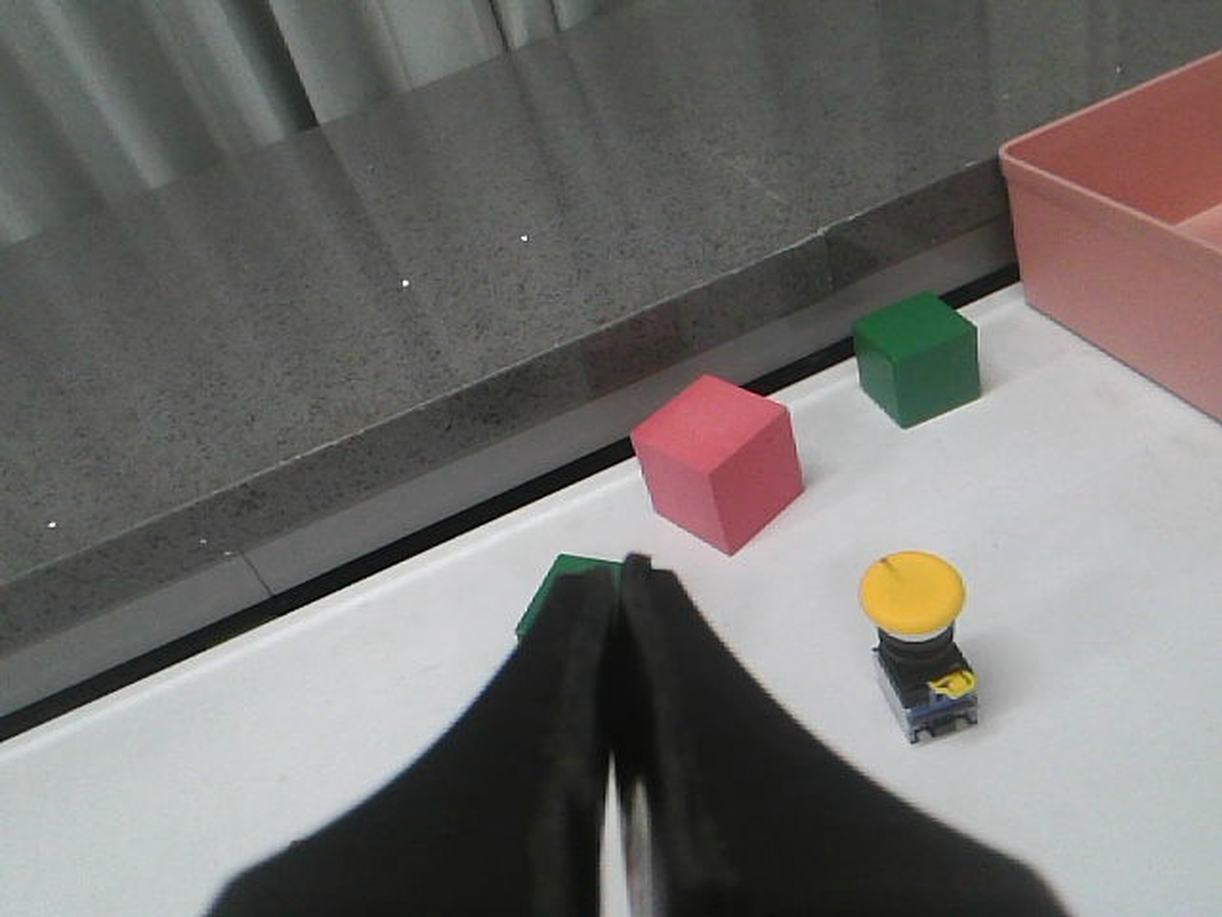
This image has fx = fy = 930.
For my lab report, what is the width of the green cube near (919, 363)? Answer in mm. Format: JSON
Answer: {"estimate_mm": 68}
